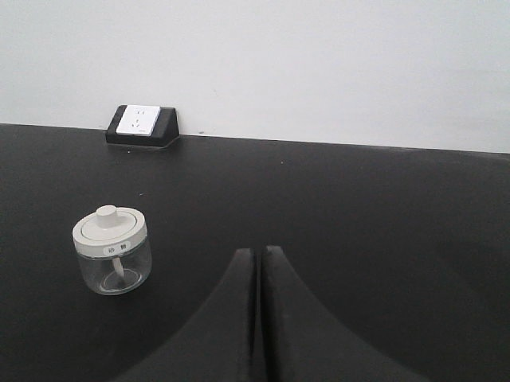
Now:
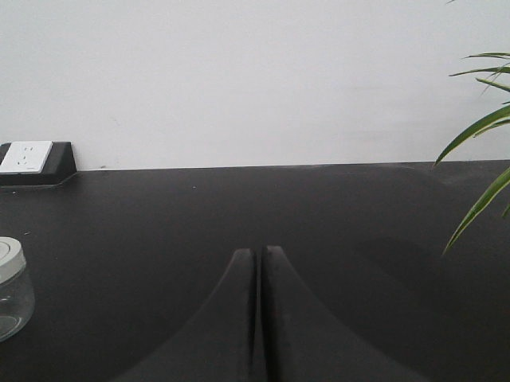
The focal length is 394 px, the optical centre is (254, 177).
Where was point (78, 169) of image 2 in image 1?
[180, 132]
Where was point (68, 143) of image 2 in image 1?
[173, 109]
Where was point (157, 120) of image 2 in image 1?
[252, 93]
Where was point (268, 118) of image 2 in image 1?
[362, 97]
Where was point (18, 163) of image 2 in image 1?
[132, 125]
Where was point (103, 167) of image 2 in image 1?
[201, 133]
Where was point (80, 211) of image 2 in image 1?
[183, 177]
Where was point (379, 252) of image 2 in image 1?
[459, 257]
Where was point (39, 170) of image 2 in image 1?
[149, 133]
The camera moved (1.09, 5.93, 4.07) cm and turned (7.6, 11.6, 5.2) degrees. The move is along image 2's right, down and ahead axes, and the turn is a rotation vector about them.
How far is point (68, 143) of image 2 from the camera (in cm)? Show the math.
Same point in image 1: (173, 109)
Lens distortion: small
Without the rotation = (173, 109) rotated by (-7.6, -11.6, -5.2) degrees = (83, 171)
Shift in y = 171 - 143 = 28 px
Pixels from centre = 171 - 177 = -6 px
Depth = (focal length * move down - pixels from centre * move ahead) / shift = (394 * 5.93 - (-6) * 4.07) / 28 = (2336.42 - (-24.42)) / 28 = 2360.84 / 28 = 84.3 cm
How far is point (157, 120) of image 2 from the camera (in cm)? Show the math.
Same point in image 1: (252, 93)
Lens distortion: small
Without the rotation = (252, 93) rotated by (-7.6, -11.6, -5.2) degrees = (166, 149)
Shift in y = 149 - 120 = 29 px
Pixels from centre = 149 - 177 = -28 px
Depth = (focal length * move down - pixels from centre * move ahead) / shift = (394 * 5.93 - (-28) * 4.07) / 29 = (2336.42 - (-113.96)) / 29 = 2450.38 / 29 = 84.5 cm
